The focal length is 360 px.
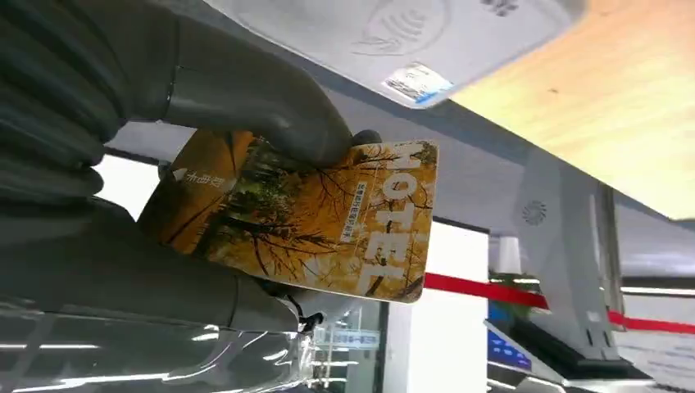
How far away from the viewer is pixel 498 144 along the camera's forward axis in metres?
1.819

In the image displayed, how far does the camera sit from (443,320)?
3.352 meters

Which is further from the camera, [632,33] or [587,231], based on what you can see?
[587,231]

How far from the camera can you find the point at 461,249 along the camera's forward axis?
11.824ft

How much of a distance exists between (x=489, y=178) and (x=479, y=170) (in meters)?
0.178

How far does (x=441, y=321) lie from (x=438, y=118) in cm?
233.6

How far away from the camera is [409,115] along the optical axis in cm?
162.9

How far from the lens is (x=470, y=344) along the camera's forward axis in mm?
3439

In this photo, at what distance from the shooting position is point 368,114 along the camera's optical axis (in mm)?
1675

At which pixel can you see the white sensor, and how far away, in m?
(411, 33), 0.134 m

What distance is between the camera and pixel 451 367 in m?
3.289

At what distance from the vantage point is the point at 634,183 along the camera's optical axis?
1.053ft

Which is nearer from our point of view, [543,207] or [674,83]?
[674,83]

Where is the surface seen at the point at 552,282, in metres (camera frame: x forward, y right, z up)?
(1.169, 0.681, -0.278)

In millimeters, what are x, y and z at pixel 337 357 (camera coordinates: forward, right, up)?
(3398, -101, -1520)

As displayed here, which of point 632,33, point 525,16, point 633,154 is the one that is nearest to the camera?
point 525,16

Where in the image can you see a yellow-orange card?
(304, 216)

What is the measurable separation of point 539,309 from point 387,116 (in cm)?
101.7

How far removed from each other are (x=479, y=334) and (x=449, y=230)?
1.073m
